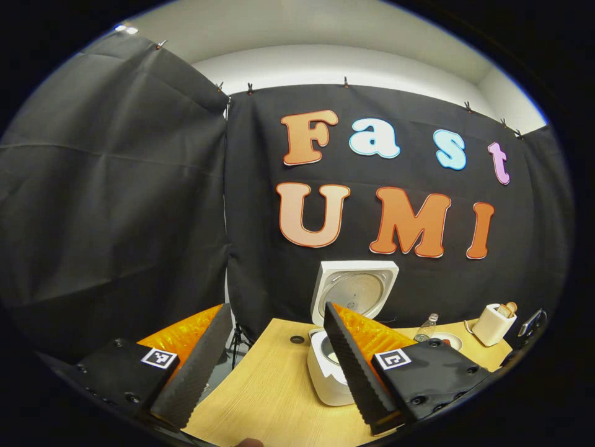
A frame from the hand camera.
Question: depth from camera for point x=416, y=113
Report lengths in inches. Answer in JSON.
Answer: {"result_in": 27.8}

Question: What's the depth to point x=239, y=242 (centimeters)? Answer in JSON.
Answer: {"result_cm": 95.6}

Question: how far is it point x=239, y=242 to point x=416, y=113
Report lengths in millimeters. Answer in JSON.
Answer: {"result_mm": 1176}

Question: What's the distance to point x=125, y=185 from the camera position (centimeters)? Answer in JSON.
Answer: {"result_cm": 42.2}

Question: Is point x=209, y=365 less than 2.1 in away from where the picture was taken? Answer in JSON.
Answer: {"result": false}

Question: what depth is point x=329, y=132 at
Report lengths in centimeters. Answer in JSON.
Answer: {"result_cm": 81.9}

